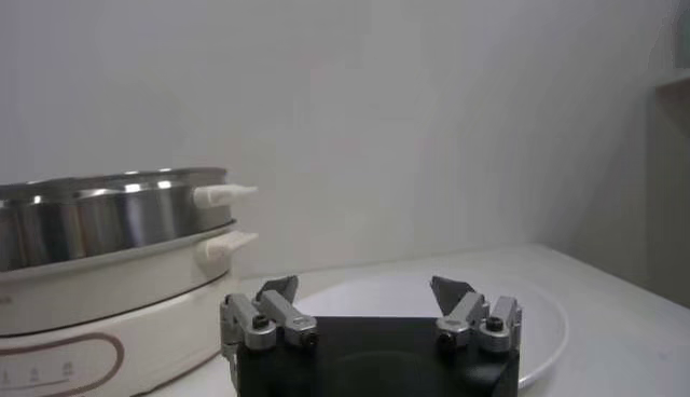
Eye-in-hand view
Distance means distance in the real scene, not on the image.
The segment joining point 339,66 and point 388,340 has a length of 64.3cm.
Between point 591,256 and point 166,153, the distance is 90.7cm.
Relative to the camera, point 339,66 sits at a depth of 70.3cm.
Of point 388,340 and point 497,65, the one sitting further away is point 497,65.
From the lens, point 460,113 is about 69.2cm away.
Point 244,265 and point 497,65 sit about 65.5cm from each other.
